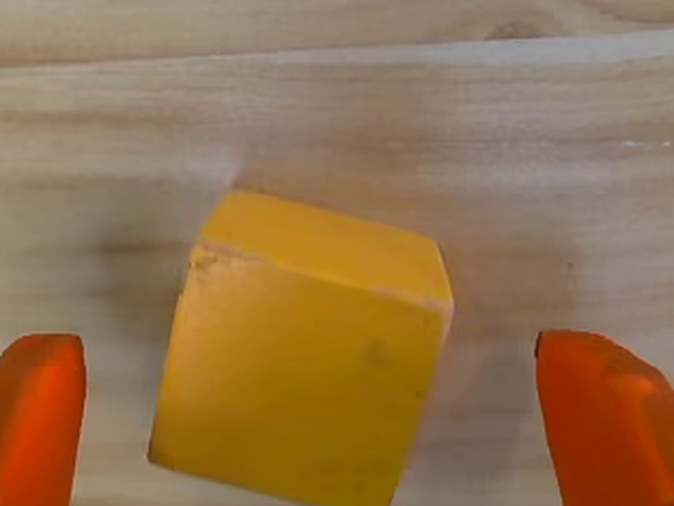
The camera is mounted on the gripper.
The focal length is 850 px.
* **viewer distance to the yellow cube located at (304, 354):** 13 centimetres
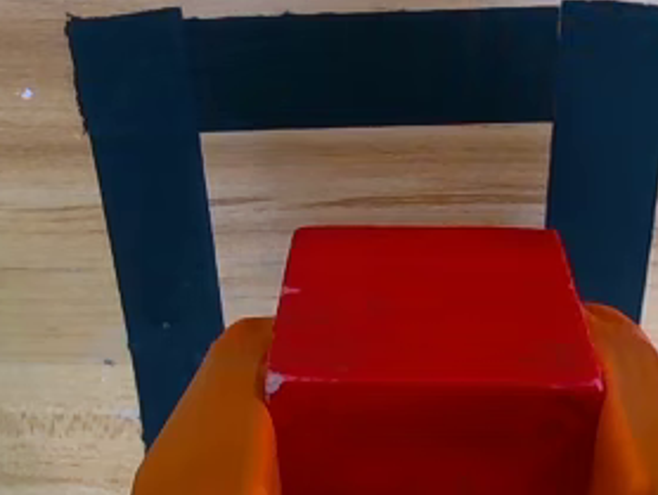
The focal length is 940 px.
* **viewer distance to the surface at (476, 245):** 14 centimetres
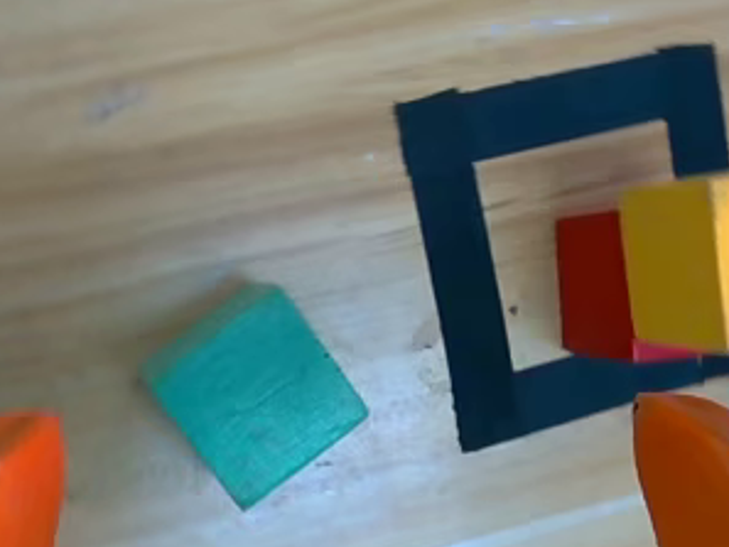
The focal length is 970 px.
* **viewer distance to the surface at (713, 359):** 31 centimetres
